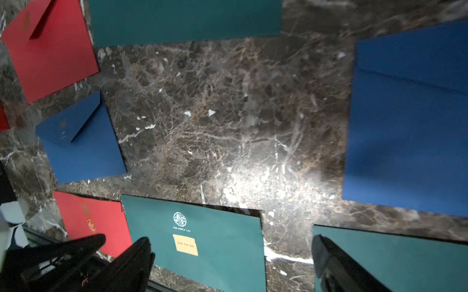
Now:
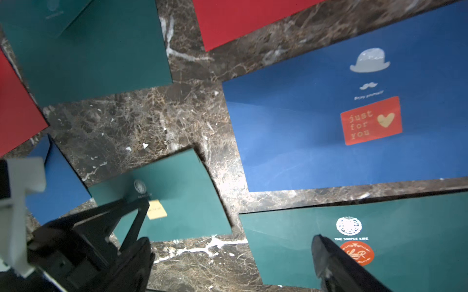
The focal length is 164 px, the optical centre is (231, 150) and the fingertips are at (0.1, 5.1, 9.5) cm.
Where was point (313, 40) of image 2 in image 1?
out of view
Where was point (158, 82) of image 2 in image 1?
[257, 31]
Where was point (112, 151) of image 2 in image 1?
[165, 114]
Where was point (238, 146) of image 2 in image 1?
[348, 135]
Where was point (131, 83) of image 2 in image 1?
[218, 28]
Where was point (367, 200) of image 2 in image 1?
out of view
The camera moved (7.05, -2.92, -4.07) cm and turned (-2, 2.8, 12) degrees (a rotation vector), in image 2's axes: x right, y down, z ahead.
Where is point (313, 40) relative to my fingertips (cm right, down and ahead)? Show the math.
Match in image 1: out of view, so can't triangulate
Depth: about 12.3 cm
Right of the camera: about 6.2 cm
Down from the camera: about -7.7 cm
Offset = (right, down, depth) - fingertips = (6.2, -7.7, 12.3) - (0.1, 5.1, 9.5) = (6.1, -12.8, 2.8) cm
Between the fingers? no
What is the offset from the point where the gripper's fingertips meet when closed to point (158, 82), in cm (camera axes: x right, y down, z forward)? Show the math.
Match in image 1: (257, 31)
Lens distortion: small
With the camera's turn undone = (257, 31) rotated by (2, -2.8, -12) degrees = (223, 20)
Disparity in x = 223 - 158 = 65 px
Pixels from centre = 223 - 231 = -8 px
Depth = (focal length * move right - pixels from centre * move ahead) / disparity = (164 * 7.05 - (-8) * (-4.07)) / 65 = (1156.2 - 32.56) / 65 = 1123.64 / 65 = 17.3 cm
Right of the camera: about -7.8 cm
Down from the camera: about -6.7 cm
Offset = (right, down, depth) - fingertips = (-7.8, -6.7, 17.3) - (0.1, 5.1, 9.5) = (-7.9, -11.8, 7.8) cm
Between the fingers? no
